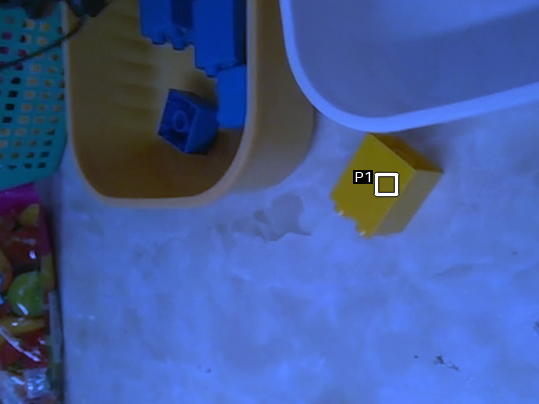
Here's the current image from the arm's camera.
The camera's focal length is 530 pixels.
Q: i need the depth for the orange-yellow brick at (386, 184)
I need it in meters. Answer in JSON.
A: {"result_m": 0.242}
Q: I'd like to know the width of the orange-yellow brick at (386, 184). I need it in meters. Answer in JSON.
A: {"result_m": 0.042}
